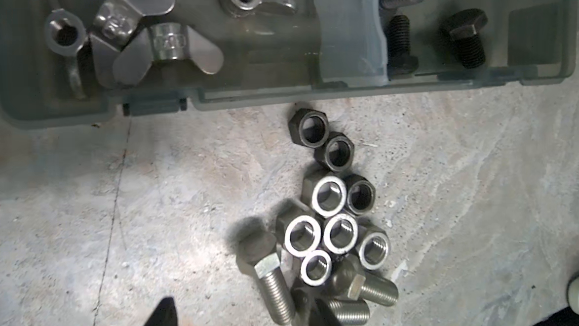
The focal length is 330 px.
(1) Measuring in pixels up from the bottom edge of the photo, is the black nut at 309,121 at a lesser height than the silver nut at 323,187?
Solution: no
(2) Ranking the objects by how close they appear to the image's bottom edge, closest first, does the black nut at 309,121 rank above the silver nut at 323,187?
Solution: no
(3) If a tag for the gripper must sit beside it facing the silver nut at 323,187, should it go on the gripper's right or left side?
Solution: right
